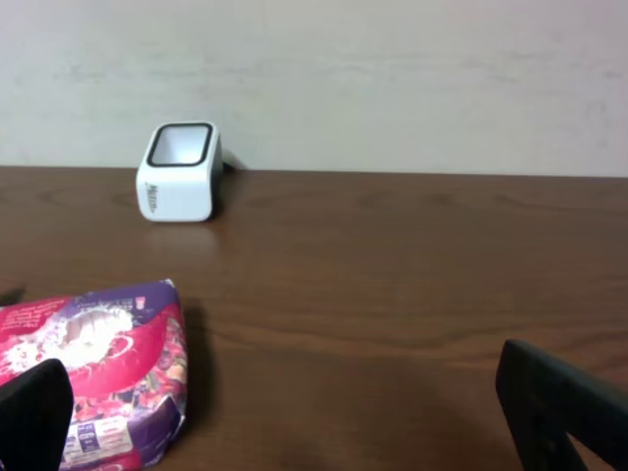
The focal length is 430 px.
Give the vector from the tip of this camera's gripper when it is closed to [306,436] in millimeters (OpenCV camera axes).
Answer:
(5, 90, 168)

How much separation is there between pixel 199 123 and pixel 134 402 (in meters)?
0.380

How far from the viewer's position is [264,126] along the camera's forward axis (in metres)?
0.581

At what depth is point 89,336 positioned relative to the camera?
24.9cm

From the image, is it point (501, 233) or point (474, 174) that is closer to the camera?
point (501, 233)

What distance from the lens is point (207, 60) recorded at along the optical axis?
0.541 m

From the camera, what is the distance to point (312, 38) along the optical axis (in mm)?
518

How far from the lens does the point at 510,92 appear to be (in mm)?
532

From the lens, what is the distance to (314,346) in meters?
0.327

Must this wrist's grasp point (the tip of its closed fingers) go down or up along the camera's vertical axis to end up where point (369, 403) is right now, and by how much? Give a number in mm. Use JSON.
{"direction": "down", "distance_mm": 76}

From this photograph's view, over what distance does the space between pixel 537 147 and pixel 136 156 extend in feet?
1.814

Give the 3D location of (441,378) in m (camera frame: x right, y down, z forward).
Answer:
(0.087, 0.099, 0.303)

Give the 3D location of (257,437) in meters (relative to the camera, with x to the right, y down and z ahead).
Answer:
(-0.036, 0.125, 0.261)

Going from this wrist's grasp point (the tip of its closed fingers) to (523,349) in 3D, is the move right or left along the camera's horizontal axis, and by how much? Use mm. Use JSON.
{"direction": "right", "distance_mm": 51}

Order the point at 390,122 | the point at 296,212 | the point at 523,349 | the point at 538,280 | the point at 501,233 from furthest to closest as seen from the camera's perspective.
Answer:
the point at 390,122
the point at 296,212
the point at 501,233
the point at 538,280
the point at 523,349

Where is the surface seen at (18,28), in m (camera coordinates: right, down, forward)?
(-0.404, -0.285, 0.539)

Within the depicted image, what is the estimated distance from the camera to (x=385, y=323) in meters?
0.348

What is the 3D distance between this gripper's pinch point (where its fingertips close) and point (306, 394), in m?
0.208

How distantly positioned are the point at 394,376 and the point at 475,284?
136 millimetres

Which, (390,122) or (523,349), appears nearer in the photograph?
(523,349)

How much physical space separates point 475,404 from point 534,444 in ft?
0.719

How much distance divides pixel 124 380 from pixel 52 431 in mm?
155

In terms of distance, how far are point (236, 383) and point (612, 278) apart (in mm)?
342

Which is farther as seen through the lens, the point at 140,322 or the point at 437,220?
the point at 437,220

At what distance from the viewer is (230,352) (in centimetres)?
31.9

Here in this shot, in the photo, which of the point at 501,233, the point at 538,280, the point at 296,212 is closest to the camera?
the point at 538,280

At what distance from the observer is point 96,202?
53.5 cm
